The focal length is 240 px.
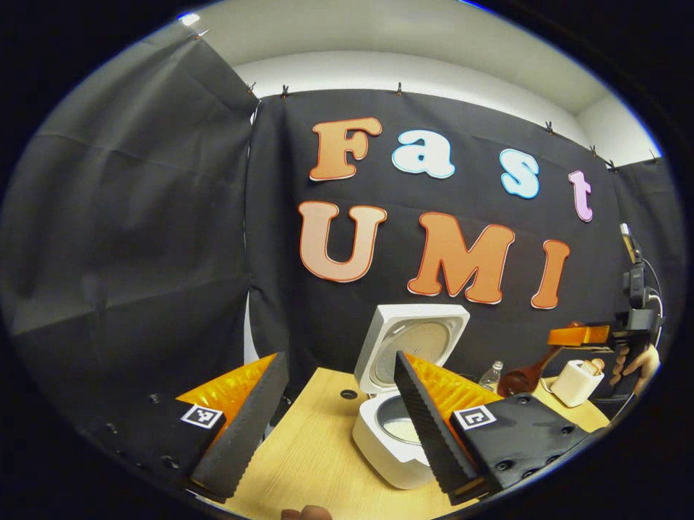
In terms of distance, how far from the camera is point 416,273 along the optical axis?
762 mm

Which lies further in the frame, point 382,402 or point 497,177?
point 497,177

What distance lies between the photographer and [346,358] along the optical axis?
86.5cm

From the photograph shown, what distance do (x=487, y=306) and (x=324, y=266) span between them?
63.0 cm

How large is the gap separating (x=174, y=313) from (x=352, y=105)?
1097mm

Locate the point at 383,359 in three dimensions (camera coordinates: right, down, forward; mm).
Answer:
(70, 210, 392)

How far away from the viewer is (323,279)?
2.822ft

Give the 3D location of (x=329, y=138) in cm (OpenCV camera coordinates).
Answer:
(-6.6, -55.3, 80.2)

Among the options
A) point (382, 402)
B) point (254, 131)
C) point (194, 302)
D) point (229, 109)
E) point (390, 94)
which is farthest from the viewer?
point (254, 131)

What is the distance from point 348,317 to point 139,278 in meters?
0.71

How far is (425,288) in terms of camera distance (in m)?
0.76

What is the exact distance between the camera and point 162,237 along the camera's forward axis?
468 mm

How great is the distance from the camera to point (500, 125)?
0.66 meters

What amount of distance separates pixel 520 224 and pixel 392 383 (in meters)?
0.75

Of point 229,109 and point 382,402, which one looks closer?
point 382,402

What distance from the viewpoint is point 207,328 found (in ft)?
2.13

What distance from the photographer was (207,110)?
20.98 inches
